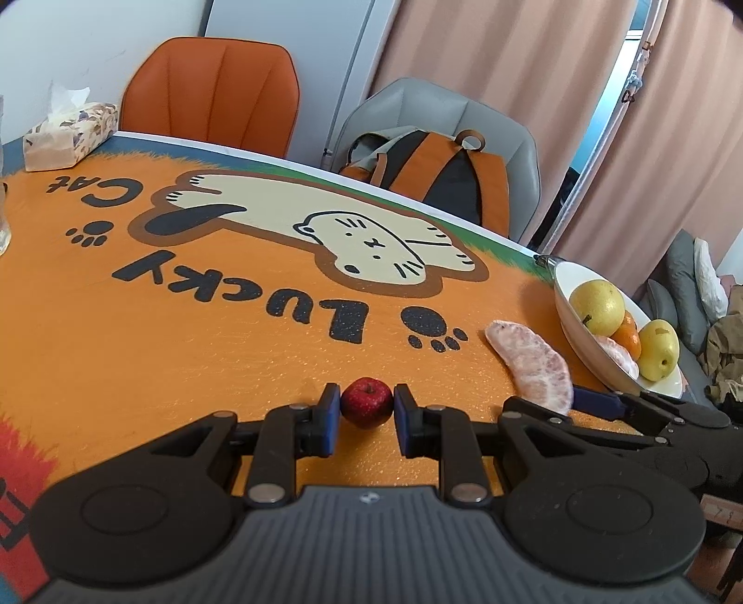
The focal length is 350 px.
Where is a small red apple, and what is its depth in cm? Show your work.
Pixel: (367, 403)
Edges: (347, 387), (388, 418)
Size in pixels = sqrt((388 - 347)**2 + (418 - 387)**2) = 51 px
Physical size ~ 2.2 cm
Depth = focal length * physical size / size in pixels = 350 * 2.2 / 51 = 15.1 cm
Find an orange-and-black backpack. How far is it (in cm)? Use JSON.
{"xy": [424, 166], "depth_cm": 63.4}
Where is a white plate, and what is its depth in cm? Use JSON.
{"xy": [569, 273], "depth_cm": 35.1}
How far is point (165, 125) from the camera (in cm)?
68.5
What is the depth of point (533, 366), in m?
0.237
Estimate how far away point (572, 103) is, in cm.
110.8
